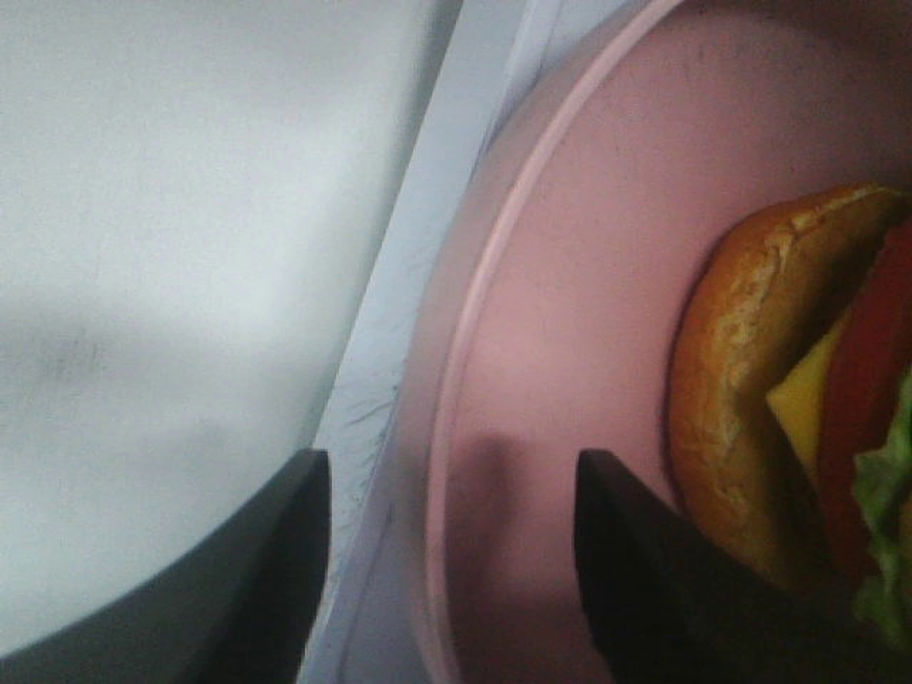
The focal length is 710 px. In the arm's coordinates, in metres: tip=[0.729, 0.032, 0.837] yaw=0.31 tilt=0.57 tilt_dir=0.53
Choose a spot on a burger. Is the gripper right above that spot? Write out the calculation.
Burger: pixel (763, 413)
Spot straight below the gripper: (339, 409)
Error right in the image ≈ 0.093 m
Error up in the image ≈ -0.006 m
Image right, in the arm's axes = (cos(yaw), sin(yaw)) = (cos(0.31), sin(0.31)) = (0.952, 0.305)
Image up, in the arm's axes = (-sin(yaw), cos(yaw)) = (-0.305, 0.952)
Move = error right × image right + error up × image up = 0.093 × (0.952, 0.305) + (-0.006) × (-0.305, 0.952) = (0.090, 0.023) m
Target = tip + move = (0.729, 0.032) + (0.090, 0.023) = (0.819, 0.055) m
Distance to move = √(0.090² + 0.023²) = 0.093 m
Lined up (within 0.02 m)? 0.093 ≥ 0.02, so no
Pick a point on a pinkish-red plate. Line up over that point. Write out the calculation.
Pinkish-red plate: pixel (570, 257)
Spot straight below the gripper: (339, 409)
Error right in the image ≈ 0.050 m
Error up in the image ≈ 0.033 m
Image right, in the arm's axes = (cos(yaw), sin(yaw)) = (cos(0.31), sin(0.31)) = (0.952, 0.305)
Image up, in the arm's axes = (-sin(yaw), cos(yaw)) = (-0.305, 0.952)
Move = error right × image right + error up × image up = 0.050 × (0.952, 0.305) + 0.033 × (-0.305, 0.952) = (0.038, 0.047) m
Target = tip + move = (0.729, 0.032) + (0.038, 0.047) = (0.767, 0.079) m
Distance to move = √(0.038² + 0.047²) = 0.060 m
Already lined up (within 0.02 m)? 0.060 ≥ 0.02, so no
